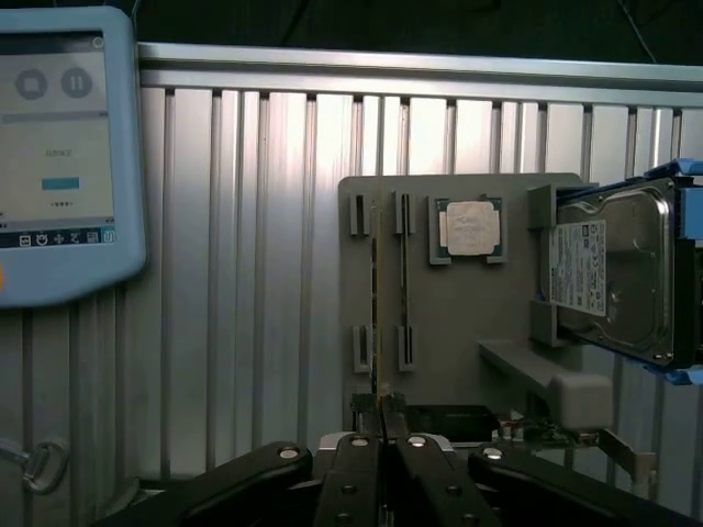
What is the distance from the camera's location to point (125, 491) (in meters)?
0.350

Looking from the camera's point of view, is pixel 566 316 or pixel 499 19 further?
pixel 499 19

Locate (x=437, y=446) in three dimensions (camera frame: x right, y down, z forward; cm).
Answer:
(2.1, 4.3, 10.4)

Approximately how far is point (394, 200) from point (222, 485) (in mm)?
299

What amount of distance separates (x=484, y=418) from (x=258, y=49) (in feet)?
1.136

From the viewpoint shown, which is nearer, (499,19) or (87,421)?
(87,421)

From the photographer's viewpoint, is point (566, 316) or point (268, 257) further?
point (268, 257)

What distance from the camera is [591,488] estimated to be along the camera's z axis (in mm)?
85

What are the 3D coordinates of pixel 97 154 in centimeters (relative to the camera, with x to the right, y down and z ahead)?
(-19.7, -8.9, 33.3)

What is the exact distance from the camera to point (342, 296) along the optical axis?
36.7 centimetres

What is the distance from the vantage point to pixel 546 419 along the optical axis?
337mm

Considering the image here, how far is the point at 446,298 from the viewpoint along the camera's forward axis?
36.5cm

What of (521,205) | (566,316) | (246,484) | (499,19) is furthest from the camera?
(499,19)

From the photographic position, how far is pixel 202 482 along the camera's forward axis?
0.086 metres

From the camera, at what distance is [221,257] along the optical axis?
0.368 meters

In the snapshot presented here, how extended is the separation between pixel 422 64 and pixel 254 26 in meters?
0.981

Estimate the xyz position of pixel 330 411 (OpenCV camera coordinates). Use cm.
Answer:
(-1.7, 12.3, 37.4)

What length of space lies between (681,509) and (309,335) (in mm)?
372

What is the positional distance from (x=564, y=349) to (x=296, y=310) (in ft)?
0.767

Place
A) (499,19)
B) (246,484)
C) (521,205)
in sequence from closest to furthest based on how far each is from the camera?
(246,484) → (521,205) → (499,19)

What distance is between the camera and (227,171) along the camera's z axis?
366mm

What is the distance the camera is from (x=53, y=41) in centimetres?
33.2

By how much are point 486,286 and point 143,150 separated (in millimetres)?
311
